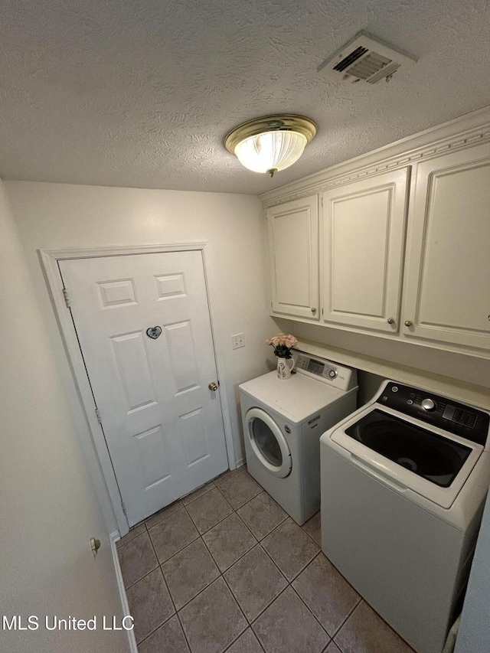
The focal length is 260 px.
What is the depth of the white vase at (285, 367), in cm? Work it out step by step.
Opposite edges: (284, 357), (284, 379)
True size ~ 17.5 cm
Size in the image = 379 - 357 = 22 px
Depth = focal length * true size / size in the image = 260 * 17.5 / 22 = 206.8 cm
